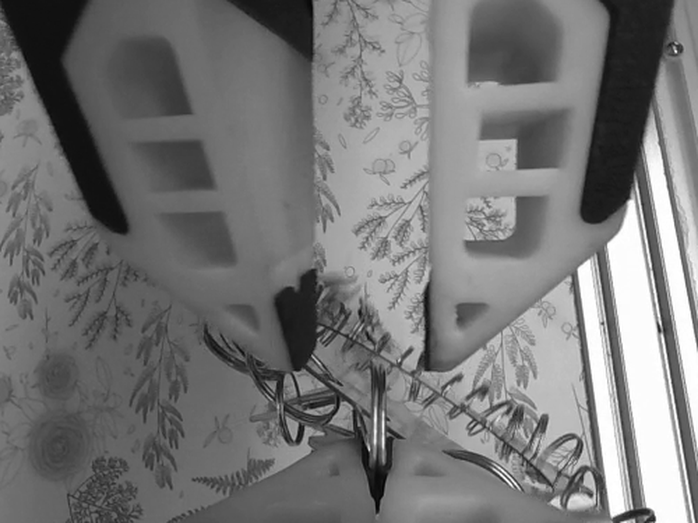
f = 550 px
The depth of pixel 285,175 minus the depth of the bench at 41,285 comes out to -26.3cm.
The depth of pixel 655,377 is 28.7cm.
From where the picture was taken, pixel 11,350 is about 34.8cm away.
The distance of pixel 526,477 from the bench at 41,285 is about 32.0cm.
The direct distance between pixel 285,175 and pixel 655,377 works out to 27.3cm.
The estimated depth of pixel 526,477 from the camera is 28.4cm.
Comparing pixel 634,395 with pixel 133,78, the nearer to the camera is pixel 133,78.
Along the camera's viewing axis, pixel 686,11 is 33.3cm out.
